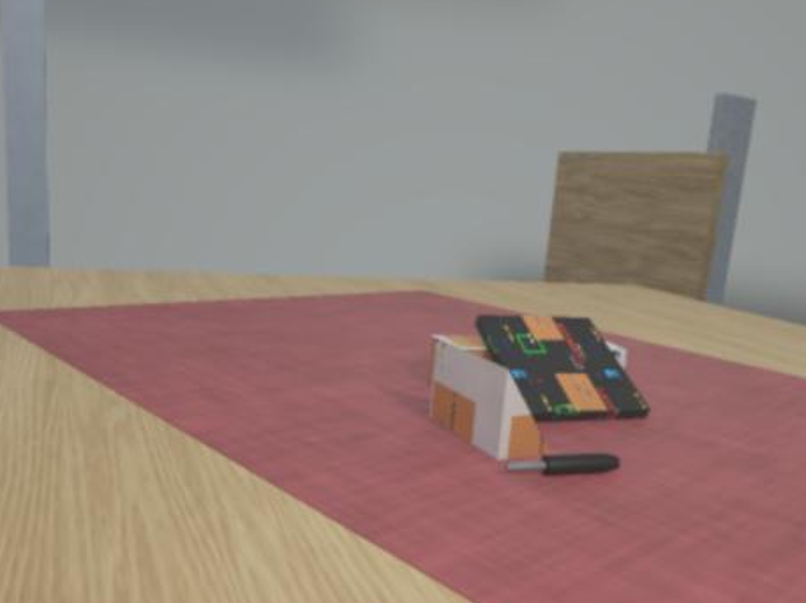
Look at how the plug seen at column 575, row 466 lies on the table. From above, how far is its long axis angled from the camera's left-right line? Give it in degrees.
16°
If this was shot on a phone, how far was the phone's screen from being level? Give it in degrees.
81°
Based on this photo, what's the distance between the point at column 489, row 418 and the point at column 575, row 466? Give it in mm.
45 mm
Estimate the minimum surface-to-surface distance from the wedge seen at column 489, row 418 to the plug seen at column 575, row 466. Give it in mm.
17 mm
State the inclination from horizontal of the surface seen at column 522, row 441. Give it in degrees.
90°
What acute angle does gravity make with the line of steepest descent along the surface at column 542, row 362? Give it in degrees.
63°
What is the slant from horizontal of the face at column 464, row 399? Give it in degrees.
90°
